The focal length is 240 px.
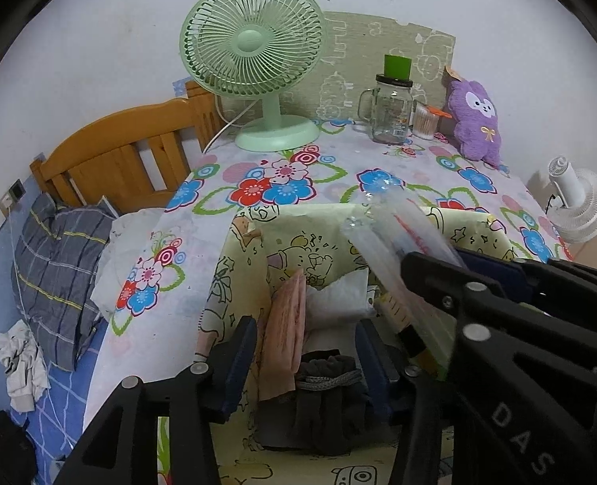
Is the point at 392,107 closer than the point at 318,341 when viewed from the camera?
No

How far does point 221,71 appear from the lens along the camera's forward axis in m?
0.28

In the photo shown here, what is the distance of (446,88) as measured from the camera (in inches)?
16.99

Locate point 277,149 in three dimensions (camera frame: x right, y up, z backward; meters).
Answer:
(-0.038, 0.170, -0.422)

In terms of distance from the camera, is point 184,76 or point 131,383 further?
point 184,76

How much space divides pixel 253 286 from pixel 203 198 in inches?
9.10

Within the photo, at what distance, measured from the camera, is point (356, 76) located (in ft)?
1.49

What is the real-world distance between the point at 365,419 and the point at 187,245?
257 mm

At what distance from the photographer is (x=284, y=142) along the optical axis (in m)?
0.42

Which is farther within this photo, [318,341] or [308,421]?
[318,341]

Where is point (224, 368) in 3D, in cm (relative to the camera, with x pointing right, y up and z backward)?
(-2.7, -4.4, -7.5)

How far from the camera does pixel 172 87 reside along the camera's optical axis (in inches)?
17.94

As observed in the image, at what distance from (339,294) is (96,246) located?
737mm

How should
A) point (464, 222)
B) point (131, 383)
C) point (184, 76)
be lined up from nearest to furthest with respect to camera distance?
1. point (131, 383)
2. point (464, 222)
3. point (184, 76)

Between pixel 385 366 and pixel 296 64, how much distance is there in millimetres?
379

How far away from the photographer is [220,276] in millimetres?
117

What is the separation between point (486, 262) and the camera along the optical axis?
8.8cm

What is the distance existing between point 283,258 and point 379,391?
0.12 m

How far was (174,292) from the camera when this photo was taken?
0.738 ft

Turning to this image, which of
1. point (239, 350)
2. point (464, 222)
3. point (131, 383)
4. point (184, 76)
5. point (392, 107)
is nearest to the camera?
point (131, 383)

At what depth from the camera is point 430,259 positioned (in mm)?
92

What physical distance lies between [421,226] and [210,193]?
0.31 meters

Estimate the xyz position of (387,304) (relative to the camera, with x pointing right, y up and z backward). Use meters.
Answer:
(0.051, -0.035, -0.129)
